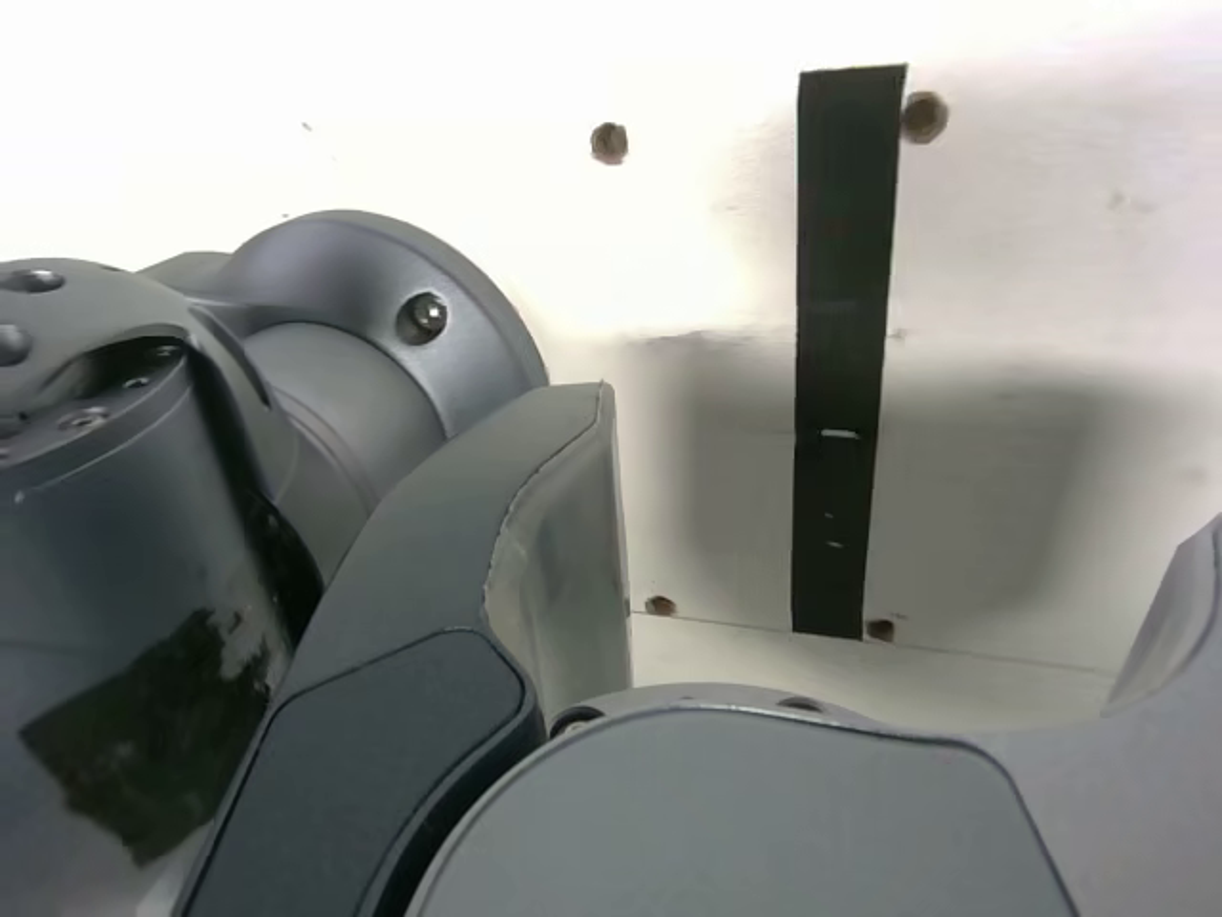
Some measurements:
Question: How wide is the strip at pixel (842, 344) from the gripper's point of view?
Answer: 2 centimeters

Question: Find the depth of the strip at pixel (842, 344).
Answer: 17 centimeters

